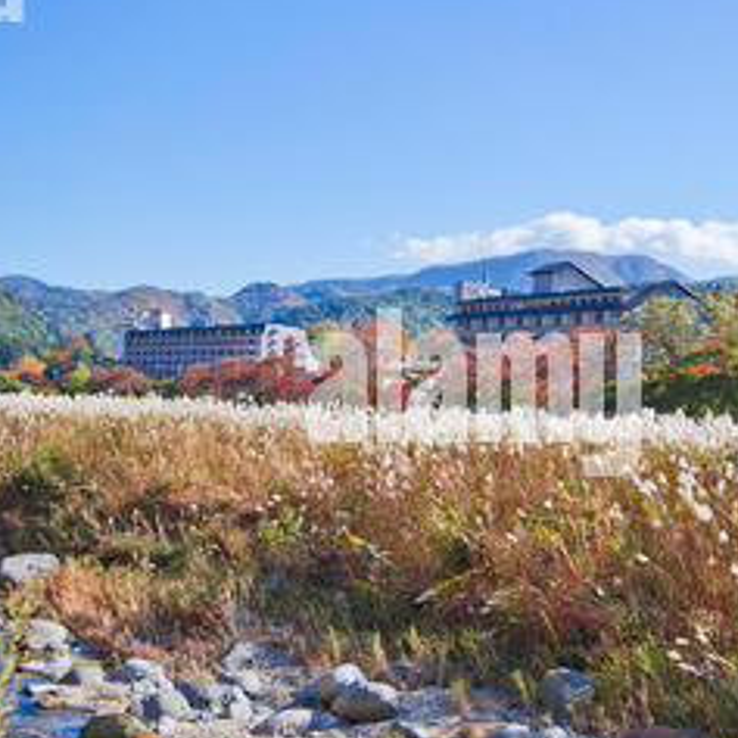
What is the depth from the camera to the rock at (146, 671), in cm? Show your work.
Opposite edges: (120, 669), (165, 669)
True size across the view ≈ 33.3 cm
Apparent size = 165 - 120 = 45 px
Focal length ≈ 900 px
Depth = focal length · true size / apparent size = 900 · 33.3 / 45 = 666.0 cm
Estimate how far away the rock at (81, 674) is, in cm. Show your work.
Opposite edges: (57, 676), (104, 679)
True size across the view ≈ 34.6 cm
Apparent size = √((104 - 57)² + (679 - 676)²) = 47 px
Depth = focal length · true size / apparent size = 900 · 34.6 / 47 = 662.6 cm
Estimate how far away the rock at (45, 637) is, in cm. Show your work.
Opposite edges: (20, 638), (70, 638)
True size across the view ≈ 40.8 cm
Apparent size = 70 - 20 = 50 px
Depth = focal length · true size / apparent size = 900 · 40.8 / 50 = 734.4 cm
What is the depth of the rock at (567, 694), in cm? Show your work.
Opposite edges: (539, 691), (595, 691)
True size across the view ≈ 33.0 cm
Apparent size = 595 - 539 = 56 px
Depth = focal length · true size / apparent size = 900 · 33.0 / 56 = 530.4 cm
